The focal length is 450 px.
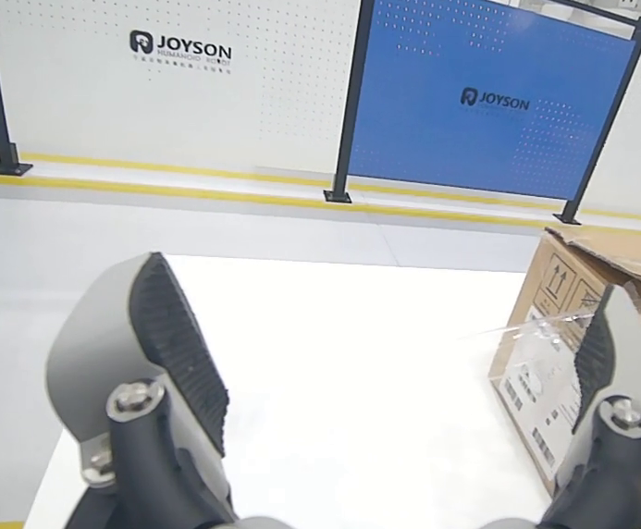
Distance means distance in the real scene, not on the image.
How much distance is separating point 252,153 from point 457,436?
208.7 centimetres

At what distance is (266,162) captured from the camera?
7.547 feet

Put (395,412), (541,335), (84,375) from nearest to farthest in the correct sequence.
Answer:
(84,375) < (541,335) < (395,412)

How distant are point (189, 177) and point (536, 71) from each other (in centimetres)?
180.0

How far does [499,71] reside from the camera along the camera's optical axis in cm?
207.0

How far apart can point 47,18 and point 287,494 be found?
2.170 meters

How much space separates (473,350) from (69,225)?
179.2cm

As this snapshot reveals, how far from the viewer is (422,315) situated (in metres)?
0.496

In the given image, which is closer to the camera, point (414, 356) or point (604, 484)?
point (604, 484)

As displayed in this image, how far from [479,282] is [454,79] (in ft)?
5.999

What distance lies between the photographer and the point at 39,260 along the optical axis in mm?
1596

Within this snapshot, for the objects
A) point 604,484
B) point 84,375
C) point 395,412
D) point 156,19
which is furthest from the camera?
point 156,19

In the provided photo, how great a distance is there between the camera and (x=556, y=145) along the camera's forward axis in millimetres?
2278

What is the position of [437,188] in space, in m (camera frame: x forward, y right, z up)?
(2.460, 0.669, 0.435)

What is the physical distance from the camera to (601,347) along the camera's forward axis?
9.8 centimetres

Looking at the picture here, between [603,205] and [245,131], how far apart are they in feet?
6.959

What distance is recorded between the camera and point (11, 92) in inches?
77.61

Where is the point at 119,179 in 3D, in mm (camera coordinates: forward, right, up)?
(2122, -909, 386)

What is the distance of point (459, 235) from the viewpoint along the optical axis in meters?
2.205

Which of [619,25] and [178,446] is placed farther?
[619,25]

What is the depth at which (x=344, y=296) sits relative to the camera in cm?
51.2

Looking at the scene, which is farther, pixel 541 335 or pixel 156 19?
pixel 156 19

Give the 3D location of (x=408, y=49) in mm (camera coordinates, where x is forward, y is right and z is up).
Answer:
(2022, 408, 1007)
